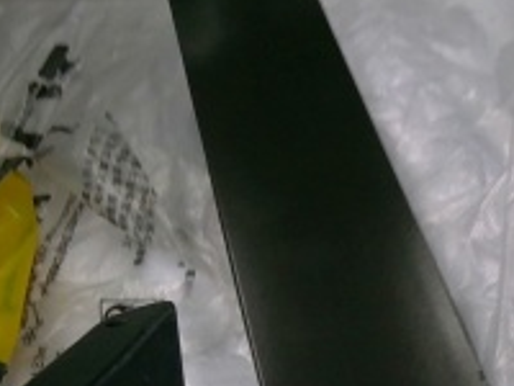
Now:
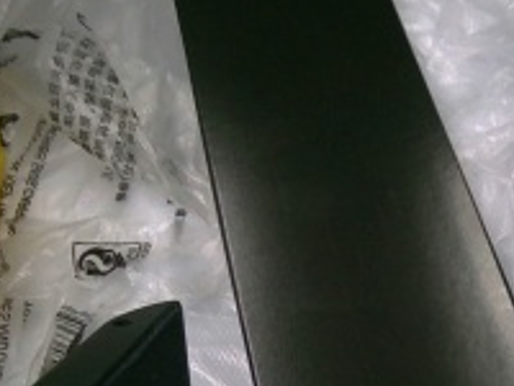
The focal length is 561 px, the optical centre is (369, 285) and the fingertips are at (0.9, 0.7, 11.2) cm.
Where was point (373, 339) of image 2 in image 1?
[355, 360]
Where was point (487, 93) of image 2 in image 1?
[446, 169]
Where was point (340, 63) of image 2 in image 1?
[326, 149]
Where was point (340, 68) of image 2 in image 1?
[326, 153]
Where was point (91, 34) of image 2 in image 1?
[117, 129]
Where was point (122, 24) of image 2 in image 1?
[139, 118]
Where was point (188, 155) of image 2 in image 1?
[198, 225]
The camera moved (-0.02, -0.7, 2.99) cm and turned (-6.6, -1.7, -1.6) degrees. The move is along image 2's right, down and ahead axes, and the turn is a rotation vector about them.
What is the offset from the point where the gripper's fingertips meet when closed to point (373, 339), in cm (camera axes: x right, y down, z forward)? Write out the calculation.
Match in image 1: (355, 360)
Lens distortion: small
With the camera's turn undone = (355, 360) rotated by (6.6, 1.7, 1.6) degrees = (371, 295)
Shift in y = 295 − 339 = -44 px
Pixels from centre = 295 − 285 = 10 px
Depth = (focal length × move down − pixels from centre × move ahead) / shift = (561 × (-0.7) − 10 × 2.99) / (-44) = (-392.7 − 29.9) / (-44) = -422.6 / (-44) = 9.6 cm
Right of the camera = (x − centre x) × depth / focal length = (373 − 369) × 9.6 / 561 = 0.1 cm
Down from the camera = (y − centre y) × depth / focal length = (339 − 285) × 9.6 / 561 = 0.9 cm
Offset = (right, down, depth) − fingertips = (0.1, 0.9, 9.6) − (0.9, 0.7, 11.2) = (-0.8, 0.2, -1.6) cm
Would closing now pinch that exact spot? yes
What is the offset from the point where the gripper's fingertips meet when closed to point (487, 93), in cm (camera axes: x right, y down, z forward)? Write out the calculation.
Match in image 1: (446, 169)
Lens distortion: small
With the camera's turn undone = (446, 169) rotated by (6.6, 1.7, 1.6) degrees = (470, 101)
Shift in x = 470 − 487 = -17 px
Pixels from centre = 470 − 369 = 101 px
Depth = (focal length × move right − pixels from centre × move ahead) / shift = (561 × (-0.02) − 101 × 2.99) / (-17) = (-11.22 − 301.99) / (-17) = -313.21 / (-17) = 18.4 cm
Right of the camera = (x − centre x) × depth / focal length = (487 − 369) × 18.4 / 561 = 3.9 cm
Down from the camera = (y − centre y) × depth / focal length = (93 − 285) × 18.4 / 561 = -6.3 cm
Offset = (right, down, depth) − fingertips = (3.9, -6.3, 18.4) − (0.9, 0.7, 11.2) = (3.0, -7.0, 7.2) cm
Would closing now pinch that exact spot? no
